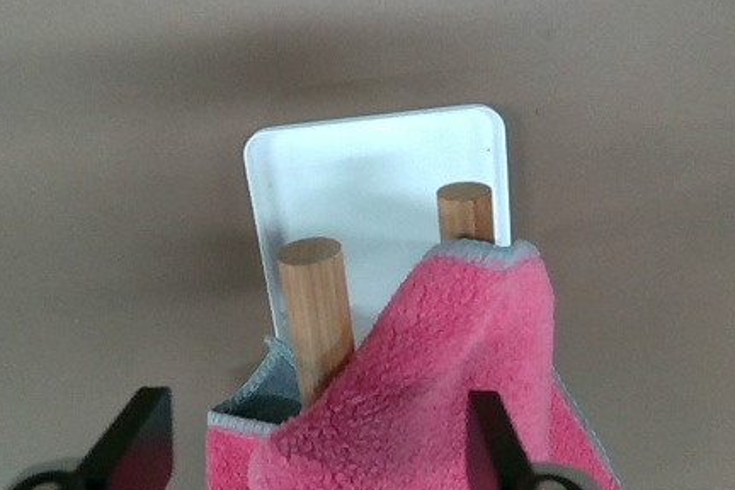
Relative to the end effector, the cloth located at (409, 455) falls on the right.
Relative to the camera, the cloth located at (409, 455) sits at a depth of 6 inches.
